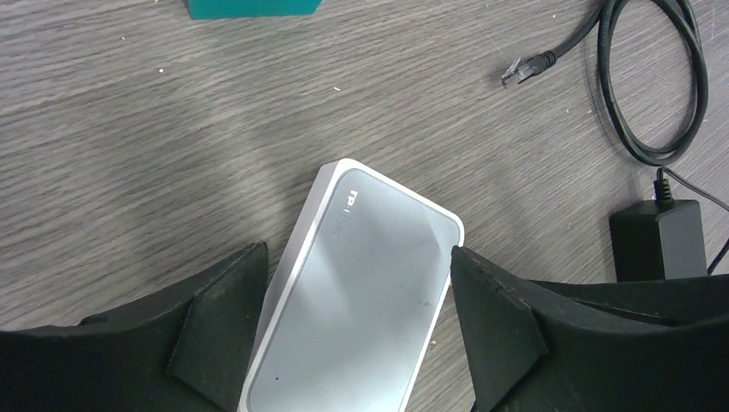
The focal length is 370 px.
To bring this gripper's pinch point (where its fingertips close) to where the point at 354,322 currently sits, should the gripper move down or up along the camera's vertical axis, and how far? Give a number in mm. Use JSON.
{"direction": "down", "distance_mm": 27}

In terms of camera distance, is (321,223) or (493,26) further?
(493,26)

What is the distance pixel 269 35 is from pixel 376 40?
50mm

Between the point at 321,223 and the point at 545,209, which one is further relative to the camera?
the point at 545,209

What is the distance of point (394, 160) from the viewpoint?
0.582ft

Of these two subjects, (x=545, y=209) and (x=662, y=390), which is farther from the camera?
(x=545, y=209)

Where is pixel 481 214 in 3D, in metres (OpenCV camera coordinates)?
(0.064, 0.003, 0.201)

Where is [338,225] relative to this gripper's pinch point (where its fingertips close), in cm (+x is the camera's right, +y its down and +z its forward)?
(-0.7, -1.1, -0.8)

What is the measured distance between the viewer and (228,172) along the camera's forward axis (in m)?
0.146

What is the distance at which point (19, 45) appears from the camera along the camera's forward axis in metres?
0.119

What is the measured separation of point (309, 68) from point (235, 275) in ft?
0.311

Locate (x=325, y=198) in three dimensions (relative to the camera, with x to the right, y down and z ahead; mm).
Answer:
(-15, -4, 141)

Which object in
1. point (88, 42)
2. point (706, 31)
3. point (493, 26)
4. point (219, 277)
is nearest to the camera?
point (219, 277)

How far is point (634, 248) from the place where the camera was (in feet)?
0.775

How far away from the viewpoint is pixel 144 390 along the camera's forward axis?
0.218 ft

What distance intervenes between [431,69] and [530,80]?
0.070 m

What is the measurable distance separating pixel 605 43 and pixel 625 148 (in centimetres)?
7.3

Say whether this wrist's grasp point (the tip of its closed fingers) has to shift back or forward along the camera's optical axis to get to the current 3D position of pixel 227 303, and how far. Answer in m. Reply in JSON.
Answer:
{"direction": "back", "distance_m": 0.044}

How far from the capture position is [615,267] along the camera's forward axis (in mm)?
251

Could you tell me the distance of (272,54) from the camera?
0.502 feet

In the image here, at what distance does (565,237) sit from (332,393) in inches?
6.72

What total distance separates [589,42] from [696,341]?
0.255 metres

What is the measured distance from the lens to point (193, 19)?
0.140 m

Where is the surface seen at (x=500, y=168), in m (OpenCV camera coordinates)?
(0.076, -0.022, 0.206)

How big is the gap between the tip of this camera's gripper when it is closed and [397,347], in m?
0.043

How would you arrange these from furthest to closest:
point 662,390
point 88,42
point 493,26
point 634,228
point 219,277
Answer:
point 634,228 → point 493,26 → point 88,42 → point 219,277 → point 662,390

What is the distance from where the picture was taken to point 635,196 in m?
0.260
